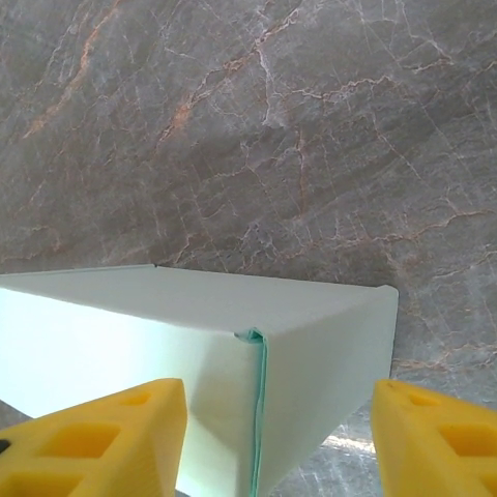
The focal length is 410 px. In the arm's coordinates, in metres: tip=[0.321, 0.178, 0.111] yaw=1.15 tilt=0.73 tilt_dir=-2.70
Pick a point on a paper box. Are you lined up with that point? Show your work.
Paper box: pixel (276, 357)
Where the gripper would land if lowered vertically: (279, 397)
Gap right in the image ≈ -0.001 m
Gap up in the image ≈ 0.009 m
Image right, in the arm's axes = (cos(yaw), sin(yaw)) = (cos(1.15), sin(1.15)) = (0.408, 0.913)
Image up, in the arm's axes = (-sin(yaw), cos(yaw)) = (-0.913, 0.408)
Move = gap right × image right + gap up × image up = -0.001 × (0.408, 0.913) + 0.009 × (-0.913, 0.408) = (-0.009, 0.003) m
Goal = tip + move = (0.321, 0.178) + (-0.009, 0.003) = (0.312, 0.181) m
Distance to move = √((-0.009)² + 0.003²) = 0.009 m
Lined up (within 0.02 m)? 0.009 < 0.02, so yes
